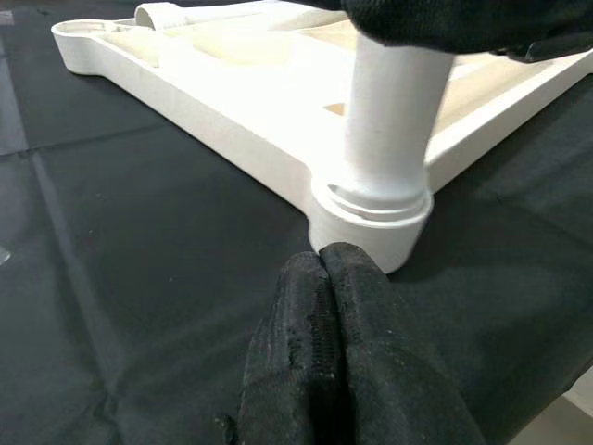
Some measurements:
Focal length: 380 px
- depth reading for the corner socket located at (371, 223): 154 mm
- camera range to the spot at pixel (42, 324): 141 mm
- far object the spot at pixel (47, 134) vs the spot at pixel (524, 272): the spot at pixel (47, 134)
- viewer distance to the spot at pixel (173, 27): 348 mm
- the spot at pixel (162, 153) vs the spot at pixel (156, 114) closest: the spot at pixel (162, 153)
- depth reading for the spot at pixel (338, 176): 158 mm
